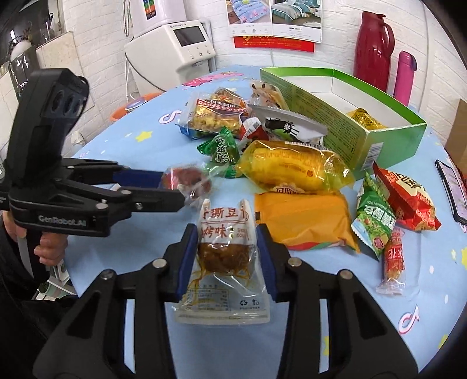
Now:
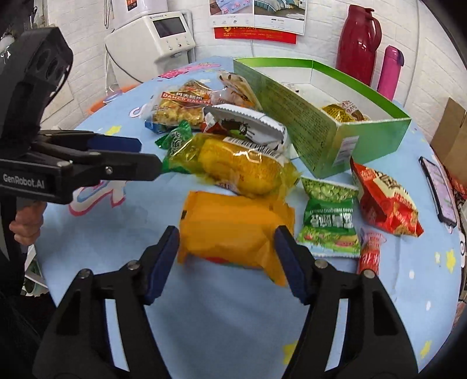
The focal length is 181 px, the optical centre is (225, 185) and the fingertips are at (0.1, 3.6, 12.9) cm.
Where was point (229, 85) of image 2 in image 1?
[262, 94]
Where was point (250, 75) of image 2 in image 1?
[280, 84]
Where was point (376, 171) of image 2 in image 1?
[397, 174]
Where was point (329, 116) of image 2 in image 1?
[358, 124]
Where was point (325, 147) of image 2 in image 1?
[355, 152]
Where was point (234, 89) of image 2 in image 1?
[268, 98]
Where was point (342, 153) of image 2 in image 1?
[369, 158]
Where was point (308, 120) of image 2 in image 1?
[340, 128]
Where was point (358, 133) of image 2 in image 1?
[383, 139]
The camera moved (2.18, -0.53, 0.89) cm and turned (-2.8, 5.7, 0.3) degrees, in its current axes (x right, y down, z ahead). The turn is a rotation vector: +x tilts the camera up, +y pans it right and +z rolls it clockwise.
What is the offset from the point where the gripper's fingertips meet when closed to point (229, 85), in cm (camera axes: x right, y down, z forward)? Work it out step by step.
In image 1: (262, 94)
Lens distortion: too large to triangulate
Depth by eye: about 20.2 cm
Right of the camera: about 0.5 cm
Down from the camera: about -12.5 cm
From the fingertips = (right, down, depth) - fingertips = (0.5, -12.5, 20.2) - (0.1, 3.6, 12.9) = (0.4, -16.1, 7.3) cm
Is that point where the fingertips would close? no
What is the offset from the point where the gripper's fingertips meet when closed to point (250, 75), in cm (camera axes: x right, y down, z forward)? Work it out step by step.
In image 1: (280, 84)
Lens distortion: too large to triangulate
Depth by eye: about 22.9 cm
Right of the camera: about 3.7 cm
Down from the camera: about -16.2 cm
From the fingertips = (right, down, depth) - fingertips = (3.7, -16.2, 22.9) - (0.1, 3.6, 12.9) = (3.6, -19.8, 10.0) cm
Is that point where the fingertips would close? no
